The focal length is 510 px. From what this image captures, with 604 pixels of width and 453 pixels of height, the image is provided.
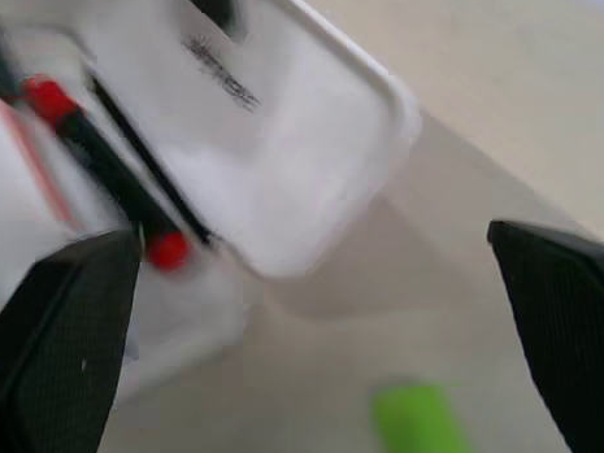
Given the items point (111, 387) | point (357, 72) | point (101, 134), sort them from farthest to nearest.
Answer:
1. point (101, 134)
2. point (357, 72)
3. point (111, 387)

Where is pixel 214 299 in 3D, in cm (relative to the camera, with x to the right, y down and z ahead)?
(-3.6, 3.0, 21.0)

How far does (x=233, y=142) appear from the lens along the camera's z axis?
0.726ft

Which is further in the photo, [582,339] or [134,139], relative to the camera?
[134,139]

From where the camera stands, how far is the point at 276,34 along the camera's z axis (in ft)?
0.68

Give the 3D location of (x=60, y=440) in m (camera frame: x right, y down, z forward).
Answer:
(-0.030, 0.027, 0.064)

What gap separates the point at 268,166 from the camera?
0.21 metres

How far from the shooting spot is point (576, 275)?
76mm

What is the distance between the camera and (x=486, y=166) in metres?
0.33

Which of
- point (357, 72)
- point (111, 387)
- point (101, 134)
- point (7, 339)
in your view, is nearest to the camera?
point (7, 339)

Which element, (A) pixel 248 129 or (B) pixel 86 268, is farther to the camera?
(A) pixel 248 129

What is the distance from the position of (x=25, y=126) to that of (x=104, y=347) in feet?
0.67

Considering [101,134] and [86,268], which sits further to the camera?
[101,134]

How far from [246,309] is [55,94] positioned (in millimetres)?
141

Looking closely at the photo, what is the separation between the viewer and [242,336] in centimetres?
20.2

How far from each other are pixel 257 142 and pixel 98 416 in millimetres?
152

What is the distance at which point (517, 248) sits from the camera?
94 mm

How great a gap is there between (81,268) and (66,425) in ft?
0.07

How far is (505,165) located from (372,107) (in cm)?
19.0

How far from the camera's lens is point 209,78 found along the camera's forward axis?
0.23 meters

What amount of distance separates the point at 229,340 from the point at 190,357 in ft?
0.06

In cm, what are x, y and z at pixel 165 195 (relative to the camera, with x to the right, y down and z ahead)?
(-6.4, -1.5, 23.8)

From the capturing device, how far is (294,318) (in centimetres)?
21.4
